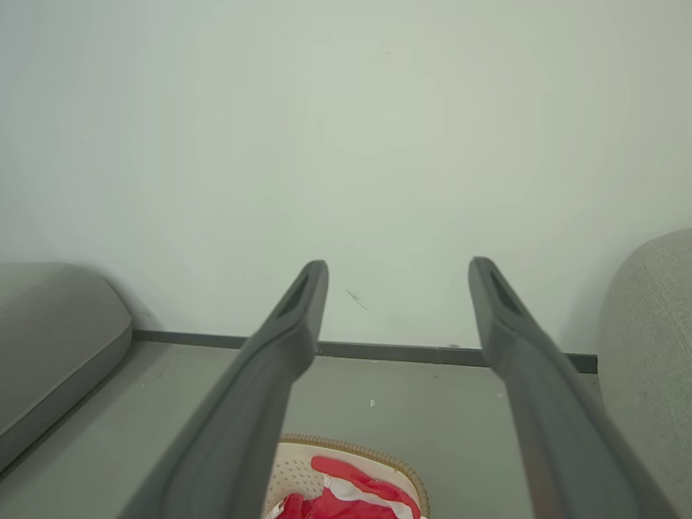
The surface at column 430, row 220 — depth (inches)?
Roughly 22.2 in.
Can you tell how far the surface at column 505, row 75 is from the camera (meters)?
Roughly 0.414 m.
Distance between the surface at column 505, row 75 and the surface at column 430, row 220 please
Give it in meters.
I'd say 0.228 m.
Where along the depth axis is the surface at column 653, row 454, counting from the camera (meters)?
The surface at column 653, row 454 sits about 0.265 m away.
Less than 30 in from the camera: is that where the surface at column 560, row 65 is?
Yes.
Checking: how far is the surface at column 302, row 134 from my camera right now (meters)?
0.577 m or so.
